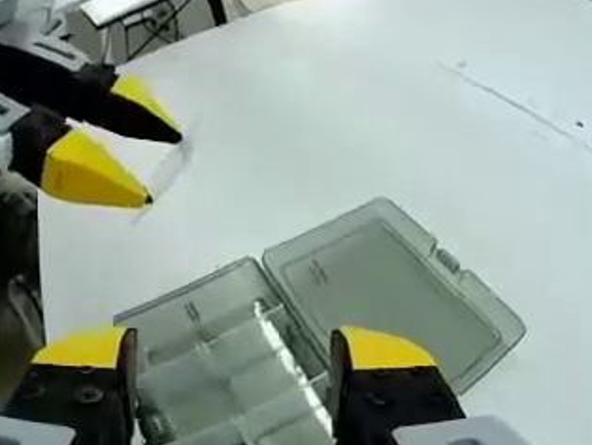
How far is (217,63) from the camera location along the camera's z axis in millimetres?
636

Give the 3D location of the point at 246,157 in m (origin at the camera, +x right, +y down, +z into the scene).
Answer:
(-0.055, -0.073, 0.439)

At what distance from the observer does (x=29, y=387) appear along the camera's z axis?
0.069 meters

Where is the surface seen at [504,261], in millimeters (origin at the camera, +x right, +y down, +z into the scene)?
(174, 38, 298)

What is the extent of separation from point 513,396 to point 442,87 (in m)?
0.393

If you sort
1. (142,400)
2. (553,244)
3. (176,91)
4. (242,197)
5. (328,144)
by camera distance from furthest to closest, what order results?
1. (176,91)
2. (328,144)
3. (242,197)
4. (553,244)
5. (142,400)

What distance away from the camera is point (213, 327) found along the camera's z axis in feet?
0.974

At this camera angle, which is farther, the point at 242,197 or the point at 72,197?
the point at 242,197

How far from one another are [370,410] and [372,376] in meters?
0.012

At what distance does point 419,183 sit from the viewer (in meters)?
0.374

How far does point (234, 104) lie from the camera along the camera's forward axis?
0.527 m

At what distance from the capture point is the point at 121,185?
156 millimetres

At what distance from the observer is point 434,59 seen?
538 millimetres

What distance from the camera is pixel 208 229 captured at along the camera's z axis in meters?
0.372

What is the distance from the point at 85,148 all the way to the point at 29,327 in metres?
1.255

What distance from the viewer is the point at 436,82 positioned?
493 millimetres

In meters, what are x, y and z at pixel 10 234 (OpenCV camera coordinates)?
(-0.650, 0.055, 0.751)

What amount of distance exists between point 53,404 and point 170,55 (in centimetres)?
75.9

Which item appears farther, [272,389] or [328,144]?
[328,144]

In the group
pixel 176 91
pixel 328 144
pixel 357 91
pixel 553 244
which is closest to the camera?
pixel 553 244

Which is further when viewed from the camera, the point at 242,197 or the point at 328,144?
the point at 328,144

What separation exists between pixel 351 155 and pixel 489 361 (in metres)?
0.259

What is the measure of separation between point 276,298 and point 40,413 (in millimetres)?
214
